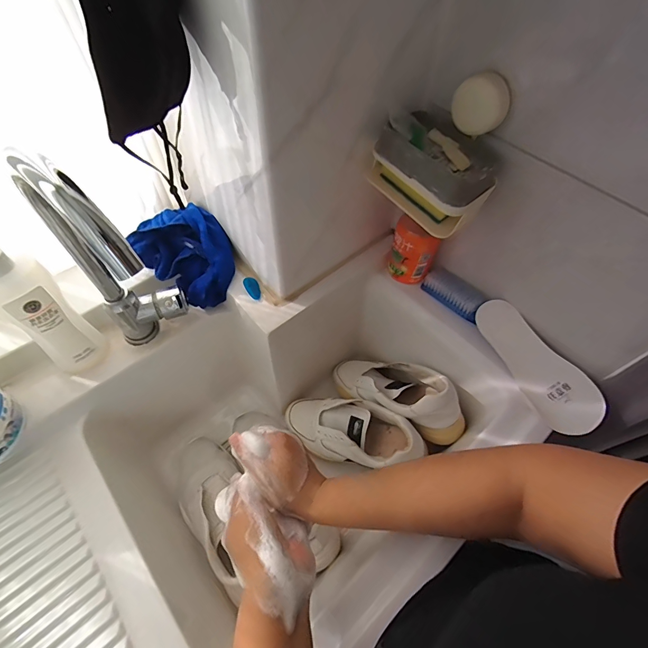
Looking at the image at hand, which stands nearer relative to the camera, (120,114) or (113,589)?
(120,114)

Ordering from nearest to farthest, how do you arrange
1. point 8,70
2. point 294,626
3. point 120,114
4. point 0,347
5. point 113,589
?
1. point 294,626
2. point 120,114
3. point 113,589
4. point 8,70
5. point 0,347

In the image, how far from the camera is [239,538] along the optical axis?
0.32 m

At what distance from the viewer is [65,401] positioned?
46.9 cm

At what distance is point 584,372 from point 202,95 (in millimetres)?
635

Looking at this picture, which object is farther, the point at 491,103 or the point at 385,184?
the point at 385,184

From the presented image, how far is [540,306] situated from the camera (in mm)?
479

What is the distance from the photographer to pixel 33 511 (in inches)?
16.30

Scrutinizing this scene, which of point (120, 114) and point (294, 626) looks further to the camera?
point (120, 114)

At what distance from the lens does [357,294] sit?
632 millimetres

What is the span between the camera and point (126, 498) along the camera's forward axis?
0.49 m

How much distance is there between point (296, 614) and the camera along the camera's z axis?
29.1 cm

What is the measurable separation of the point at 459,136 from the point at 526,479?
1.173ft

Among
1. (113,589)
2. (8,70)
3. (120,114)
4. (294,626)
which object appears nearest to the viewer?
(294,626)

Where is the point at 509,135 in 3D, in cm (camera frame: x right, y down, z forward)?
(19.6, -20.0, 38.7)

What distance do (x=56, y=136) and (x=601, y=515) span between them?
0.69 m

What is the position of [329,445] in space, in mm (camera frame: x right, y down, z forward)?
(8, 184, 553)

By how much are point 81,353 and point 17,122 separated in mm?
288

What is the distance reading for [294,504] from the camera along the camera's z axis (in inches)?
14.21

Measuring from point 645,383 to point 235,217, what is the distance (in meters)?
0.52

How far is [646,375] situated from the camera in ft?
1.31

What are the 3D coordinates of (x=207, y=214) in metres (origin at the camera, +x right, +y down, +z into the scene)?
(-0.173, -0.163, 0.543)

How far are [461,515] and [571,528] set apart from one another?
0.09 meters
